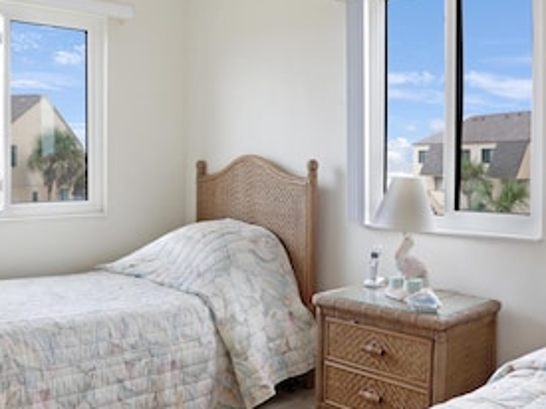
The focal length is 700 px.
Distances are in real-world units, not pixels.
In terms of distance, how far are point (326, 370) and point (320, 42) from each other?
66.1 inches

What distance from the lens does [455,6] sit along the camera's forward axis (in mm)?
3299

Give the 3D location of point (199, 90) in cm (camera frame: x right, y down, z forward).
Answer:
(-48, -74, 448)

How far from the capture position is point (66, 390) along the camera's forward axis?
9.03 feet

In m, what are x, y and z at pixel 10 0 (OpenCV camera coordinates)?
(-1.43, -1.11, 3.57)

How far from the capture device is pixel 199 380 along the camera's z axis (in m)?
3.22

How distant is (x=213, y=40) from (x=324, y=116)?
1.05 metres

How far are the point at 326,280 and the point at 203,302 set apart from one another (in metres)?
0.76

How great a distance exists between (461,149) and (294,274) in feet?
3.54

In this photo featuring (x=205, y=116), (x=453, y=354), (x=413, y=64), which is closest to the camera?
(x=453, y=354)

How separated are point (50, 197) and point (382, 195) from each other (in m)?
1.89

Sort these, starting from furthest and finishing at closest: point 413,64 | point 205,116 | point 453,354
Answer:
point 205,116 > point 413,64 > point 453,354

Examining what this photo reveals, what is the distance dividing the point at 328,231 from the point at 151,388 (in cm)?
128

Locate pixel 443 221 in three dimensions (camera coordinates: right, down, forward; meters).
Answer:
(0.77, 0.07, 3.40)

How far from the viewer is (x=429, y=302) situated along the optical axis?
294 cm

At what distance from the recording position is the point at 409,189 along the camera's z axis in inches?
124

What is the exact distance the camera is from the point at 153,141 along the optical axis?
4409 mm

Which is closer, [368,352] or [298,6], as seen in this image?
[368,352]

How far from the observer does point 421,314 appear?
2.87 meters

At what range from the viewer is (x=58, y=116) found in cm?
402

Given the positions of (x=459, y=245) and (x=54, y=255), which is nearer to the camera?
(x=459, y=245)

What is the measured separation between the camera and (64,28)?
399 cm
